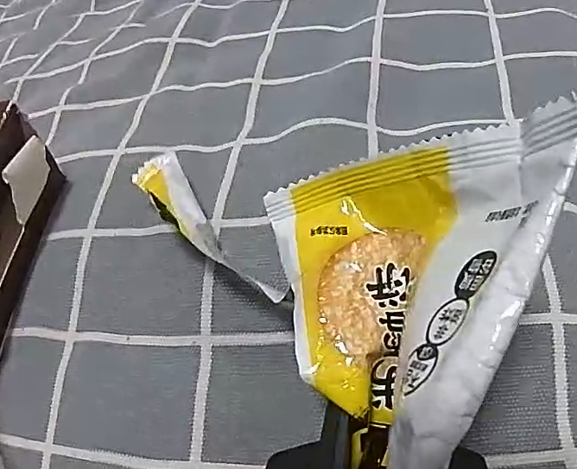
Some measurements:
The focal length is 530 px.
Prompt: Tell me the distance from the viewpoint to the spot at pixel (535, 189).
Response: around 8.5 cm

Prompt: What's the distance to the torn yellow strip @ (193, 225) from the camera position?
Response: around 16.3 cm

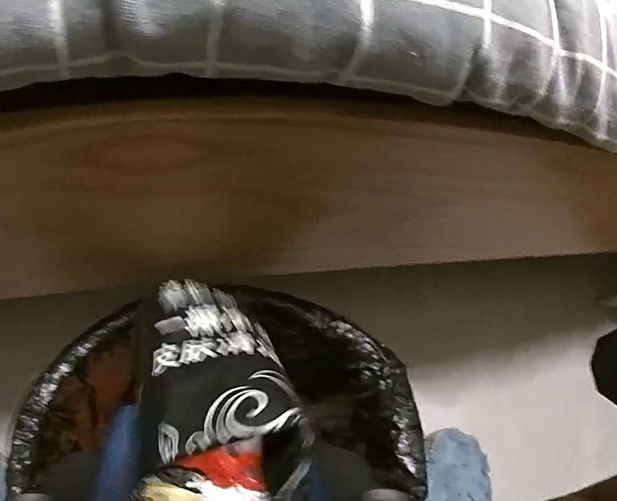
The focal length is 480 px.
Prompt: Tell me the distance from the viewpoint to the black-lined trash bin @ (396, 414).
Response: around 32.3 cm

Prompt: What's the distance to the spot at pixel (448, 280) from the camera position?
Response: around 70.9 cm

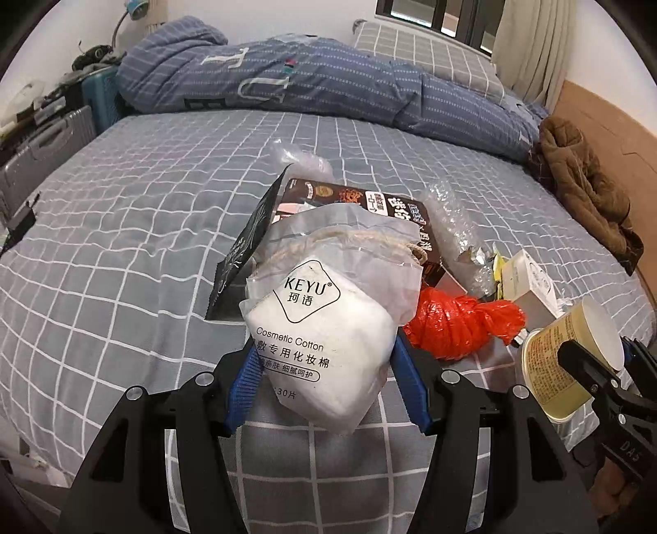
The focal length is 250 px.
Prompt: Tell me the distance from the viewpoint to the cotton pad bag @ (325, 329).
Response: around 9.8 cm

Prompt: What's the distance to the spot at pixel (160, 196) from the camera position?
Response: around 27.9 cm

